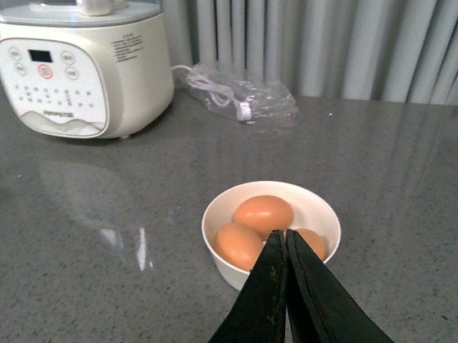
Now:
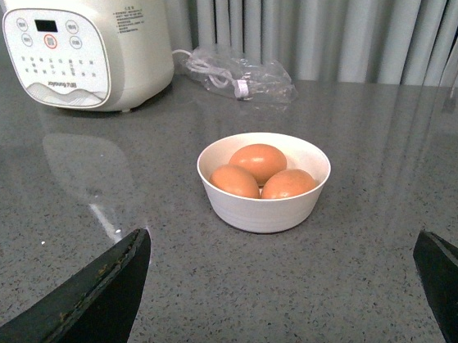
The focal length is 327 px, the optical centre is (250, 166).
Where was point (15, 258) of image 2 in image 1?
[13, 332]
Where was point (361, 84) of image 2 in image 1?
[366, 103]
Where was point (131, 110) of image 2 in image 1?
[130, 136]
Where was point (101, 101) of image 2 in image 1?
[99, 131]
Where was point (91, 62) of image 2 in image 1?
[88, 93]
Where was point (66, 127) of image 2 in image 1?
[63, 157]
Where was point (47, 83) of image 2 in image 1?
[42, 112]
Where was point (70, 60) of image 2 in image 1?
[66, 91]
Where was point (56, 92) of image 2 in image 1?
[52, 122]
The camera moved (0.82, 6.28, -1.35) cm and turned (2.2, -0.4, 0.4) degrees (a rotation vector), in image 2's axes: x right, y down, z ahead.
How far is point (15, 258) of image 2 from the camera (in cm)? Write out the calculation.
Same point in image 1: (13, 332)
Lens distortion: small
Corrected for the turn = (13, 332) rotated by (-2.2, 0.4, -0.4) degrees = (13, 349)
Disparity in y = 349 - 258 = 91 px
Pixels from centre = 349 - 166 = 183 px
Depth = (focal length * move down - pixels from centre * move ahead) / disparity = (327 * 6.28 - 183 * (-1.35)) / 91 = (2053.56 - (-247.05)) / 91 = 2300.61 / 91 = 25.3 cm
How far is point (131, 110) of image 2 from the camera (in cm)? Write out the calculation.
Same point in image 1: (130, 136)
Lens distortion: small
Corrected for the turn = (130, 136) rotated by (-2.2, 0.4, -0.4) degrees = (133, 150)
Disparity in y = 150 - 110 = 40 px
Pixels from centre = 150 - 166 = -16 px
Depth = (focal length * move down - pixels from centre * move ahead) / disparity = (327 * 6.28 - (-16) * (-1.35)) / 40 = (2053.56 - 21.6) / 40 = 2031.96 / 40 = 50.8 cm
